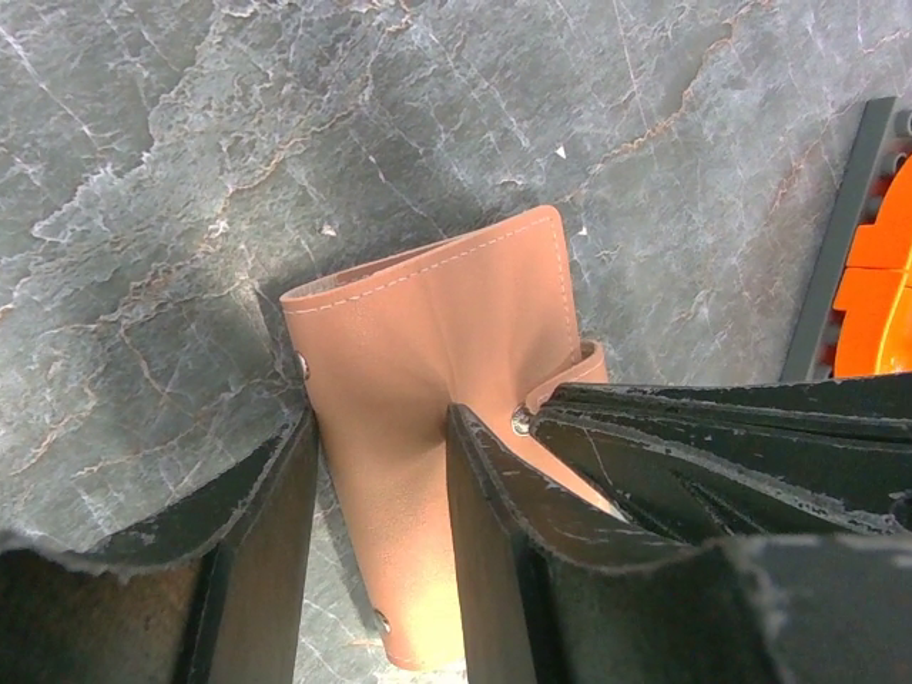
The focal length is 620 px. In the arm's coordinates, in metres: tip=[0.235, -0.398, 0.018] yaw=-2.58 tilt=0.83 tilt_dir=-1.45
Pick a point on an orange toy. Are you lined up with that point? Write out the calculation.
Orange toy: at (907, 299)
Where the gripper would land if it went straight down: (377, 420)
Error right in the picture ~ 0.194 m
Error up in the picture ~ 0.022 m
Picture right, in the arm's axes = (cos(yaw), sin(yaw)) = (cos(-2.58), sin(-2.58)) = (-0.846, -0.533)
Picture up, in the arm's axes = (-sin(yaw), cos(yaw)) = (0.533, -0.846)
Move = error right * picture right + error up * picture up = 0.194 * (-0.846, -0.533) + 0.022 * (0.533, -0.846) = (-0.152, -0.122) m
Target = tip + move = (0.235, -0.398) + (-0.152, -0.122) = (0.083, -0.520) m
Length of the move = sqrt((-0.152)**2 + (-0.122)**2) = 0.195 m
Lined up (within 0.02 m)? 0.195 >= 0.02, so no
